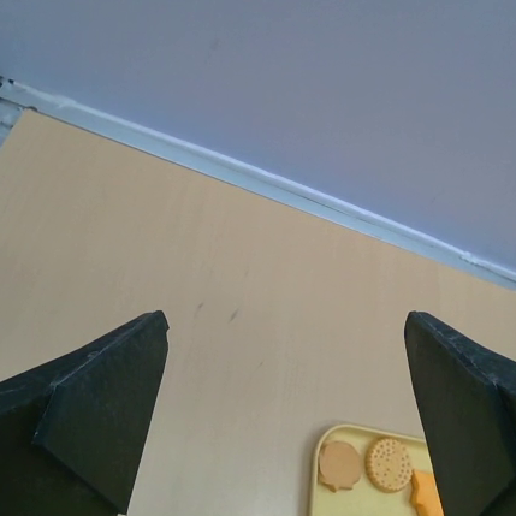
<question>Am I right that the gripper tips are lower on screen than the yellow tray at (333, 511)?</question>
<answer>no</answer>
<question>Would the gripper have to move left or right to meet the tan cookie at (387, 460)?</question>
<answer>right</answer>
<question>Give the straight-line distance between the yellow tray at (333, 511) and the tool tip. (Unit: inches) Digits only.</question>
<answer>12.9</answer>
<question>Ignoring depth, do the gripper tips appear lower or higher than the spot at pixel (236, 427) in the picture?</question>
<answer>higher</answer>
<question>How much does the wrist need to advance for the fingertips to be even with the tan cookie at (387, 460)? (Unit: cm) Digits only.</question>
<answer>5.7</answer>
